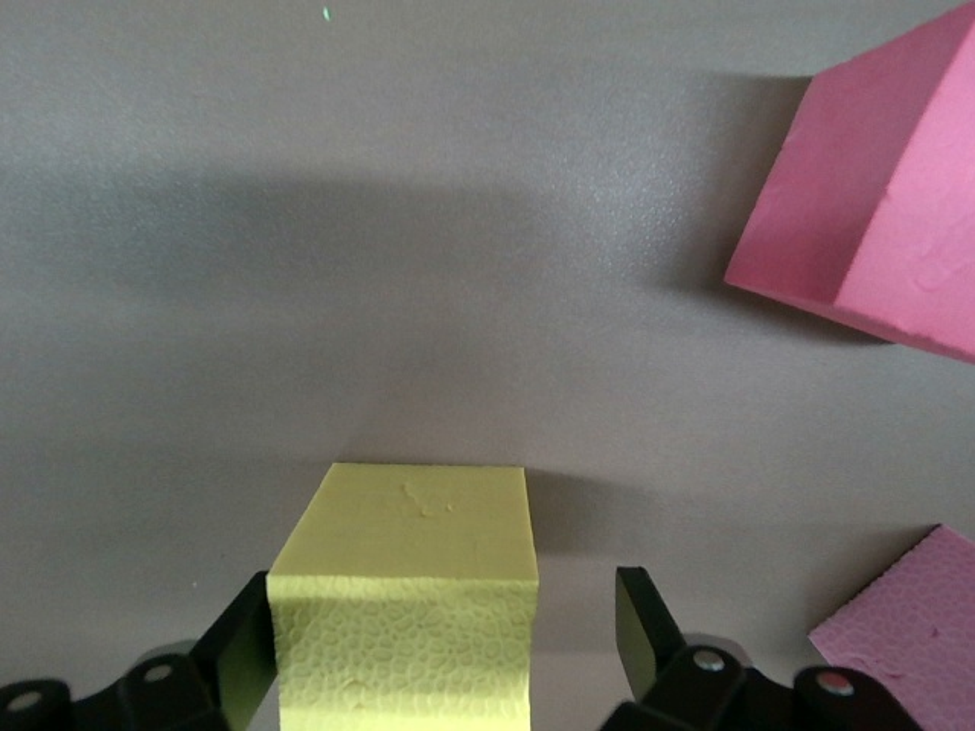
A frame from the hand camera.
<question>Suppose someone insists the half-hidden pink block at (913, 625) is not closer to the camera than the red block at (869, 198). Are they wrong or right? Return JSON.</question>
<answer>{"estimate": "right"}</answer>
<question>Which appears later when sweeping across the photo from right to left, the yellow block at (409, 609) or the half-hidden pink block at (913, 625)? Return JSON.</question>
<answer>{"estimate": "the yellow block"}</answer>
<question>If this photo were flipped top-to-bottom, on which side would the red block at (869, 198) appear, right or left? Return JSON.</question>
<answer>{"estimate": "right"}</answer>
<question>Of left or right, which half of the picture lacks the half-hidden pink block at (913, 625)? Return JSON.</question>
<answer>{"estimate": "left"}</answer>
<question>Suppose someone rolled the yellow block at (409, 609) directly at the red block at (869, 198). Would it head toward the left or right of the photo? Return JSON.</question>
<answer>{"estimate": "right"}</answer>
<question>If the rule is 'grab the half-hidden pink block at (913, 625) unless it is closer to the camera than the yellow block at (409, 609)', should the half-hidden pink block at (913, 625) be grabbed? Return JSON.</question>
<answer>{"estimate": "yes"}</answer>
